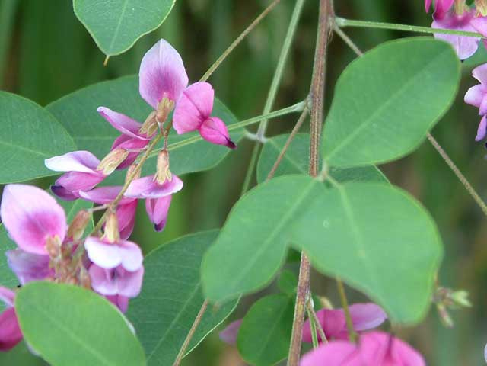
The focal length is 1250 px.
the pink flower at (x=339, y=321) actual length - 0.5 in
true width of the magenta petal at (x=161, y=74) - 0.3 in
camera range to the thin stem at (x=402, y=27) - 7.9 in
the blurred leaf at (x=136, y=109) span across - 0.8 in
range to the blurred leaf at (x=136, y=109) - 8.9 in
